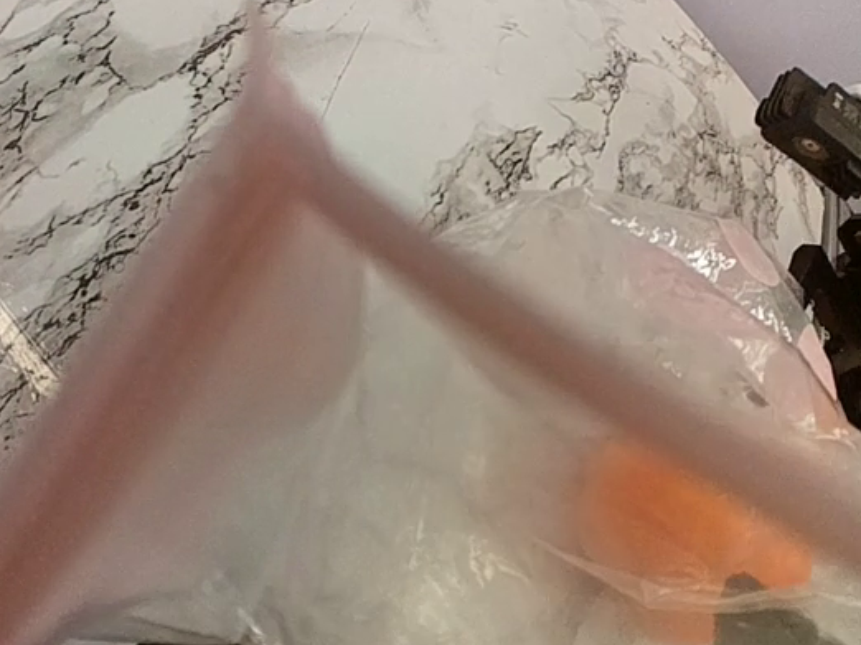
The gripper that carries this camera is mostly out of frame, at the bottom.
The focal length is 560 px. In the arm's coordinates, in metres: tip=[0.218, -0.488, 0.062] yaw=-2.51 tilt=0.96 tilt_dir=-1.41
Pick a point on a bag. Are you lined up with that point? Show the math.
Bag: at (436, 466)
Where the gripper would land if lowered straight down: (366, 590)
Offset right in the picture ≈ 0.022 m
Offset up in the picture ≈ 0.038 m
Picture right, in the arm's axes = (cos(yaw), sin(yaw)) = (cos(-2.51), sin(-2.51)) = (-0.807, -0.590)
Picture up, in the arm's axes = (-sin(yaw), cos(yaw)) = (0.590, -0.807)
Move = offset right × picture right + offset up × picture up = 0.022 × (-0.807, -0.590) + 0.038 × (0.590, -0.807) = (0.005, -0.044) m
New position = tip + move = (0.218, -0.488) + (0.005, -0.044) = (0.223, -0.532) m
Distance to move = √(0.005² + (-0.044)²) = 0.044 m
Lined up (within 0.02 m)? 0.044 ≥ 0.02, so no
